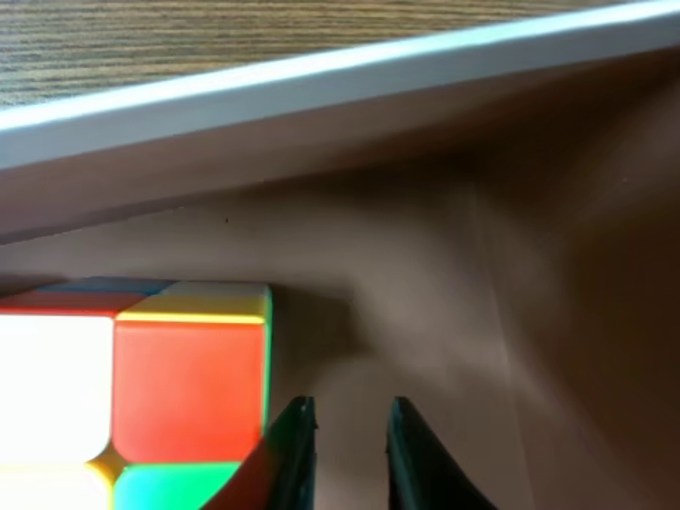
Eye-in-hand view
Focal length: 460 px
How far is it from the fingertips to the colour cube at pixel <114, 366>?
Roughly 46mm.
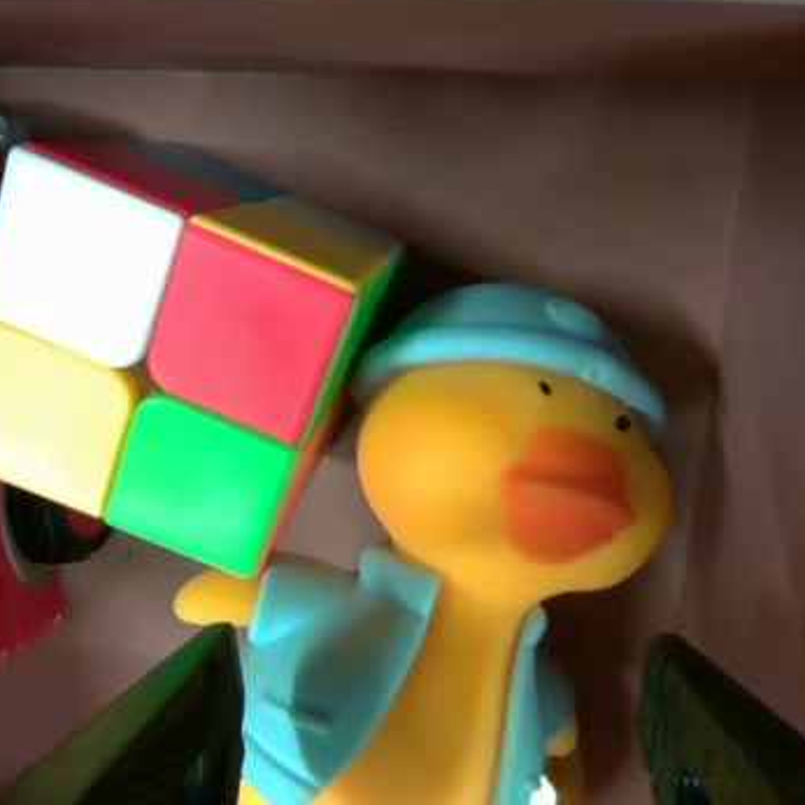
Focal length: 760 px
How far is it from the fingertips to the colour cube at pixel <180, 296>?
Roughly 59mm.
